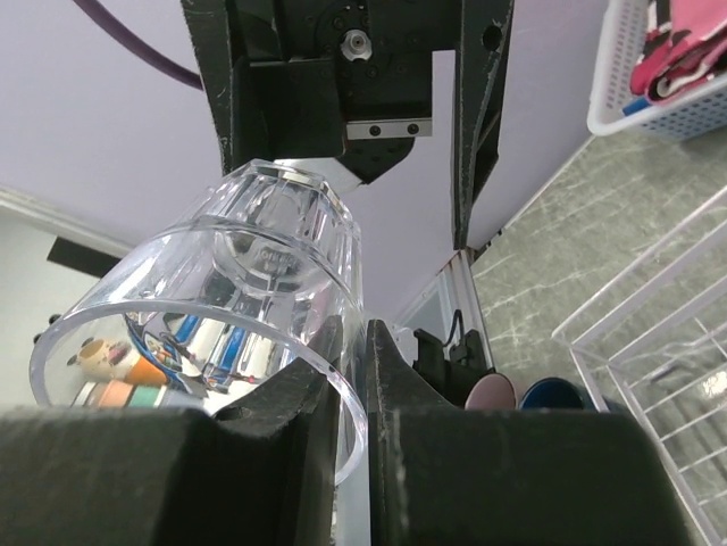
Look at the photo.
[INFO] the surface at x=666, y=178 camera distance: 21in
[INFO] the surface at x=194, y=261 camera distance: 4in
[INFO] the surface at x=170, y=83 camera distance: 26in
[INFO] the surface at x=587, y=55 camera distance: 25in
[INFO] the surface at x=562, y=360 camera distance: 22in
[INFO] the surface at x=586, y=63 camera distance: 25in
